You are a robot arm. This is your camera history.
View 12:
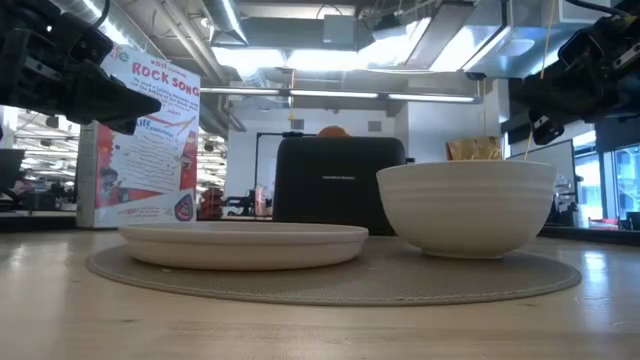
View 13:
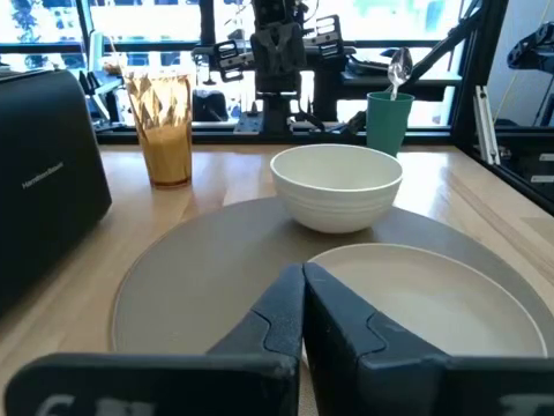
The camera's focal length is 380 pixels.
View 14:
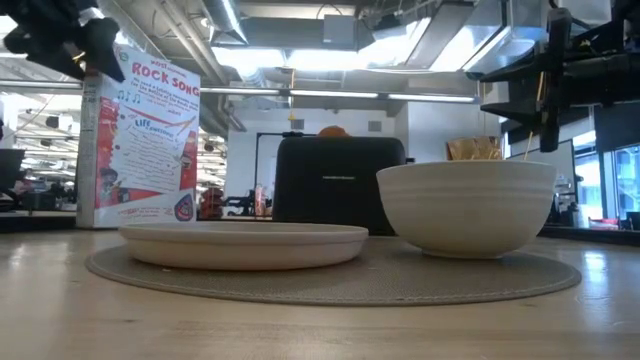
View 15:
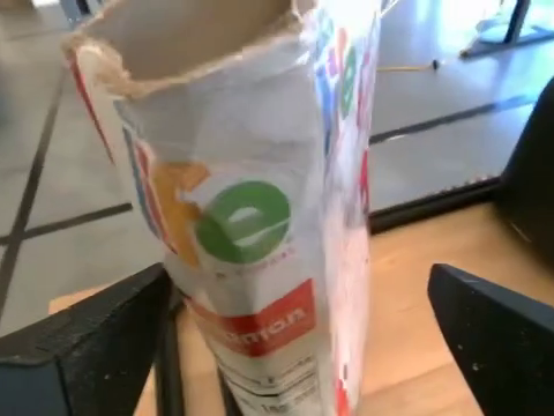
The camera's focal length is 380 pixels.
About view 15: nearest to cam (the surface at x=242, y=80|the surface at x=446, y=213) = The surface at x=242, y=80
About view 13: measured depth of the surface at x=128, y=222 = 18.5 in
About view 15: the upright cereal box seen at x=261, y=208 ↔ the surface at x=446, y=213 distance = 18.0 in
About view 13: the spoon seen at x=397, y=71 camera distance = 27.0 in
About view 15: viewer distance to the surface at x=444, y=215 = 18.8 in
